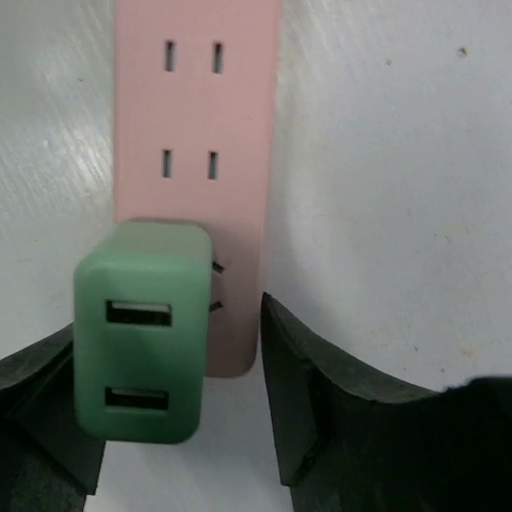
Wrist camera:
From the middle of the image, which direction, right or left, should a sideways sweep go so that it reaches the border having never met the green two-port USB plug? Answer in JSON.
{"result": "right"}
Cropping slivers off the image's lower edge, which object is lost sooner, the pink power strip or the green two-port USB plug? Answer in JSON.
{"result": "the green two-port USB plug"}
